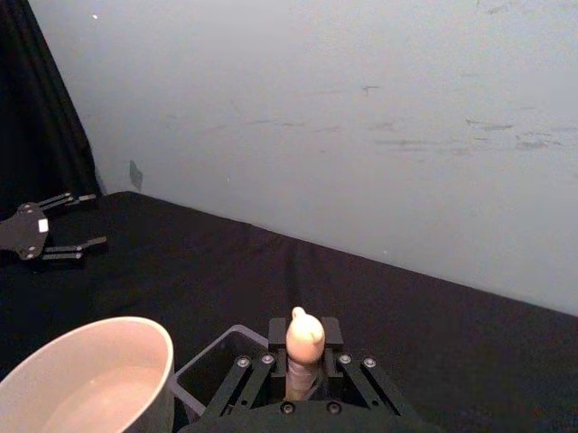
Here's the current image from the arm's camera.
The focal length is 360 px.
Query: Of the point at <474, 283> and the cream handle located at <306, 344>, which one is farther from the camera?
Result: the point at <474, 283>
Query: Find the real distance, not the image one, between the point at <476, 342> and the cream handle located at <306, 344>. Give it in centimetres.
Result: 25.8 cm
Query: Which has the larger distance to the camera, the point at <476, 342> or the point at <549, 66>?
Result: the point at <476, 342>
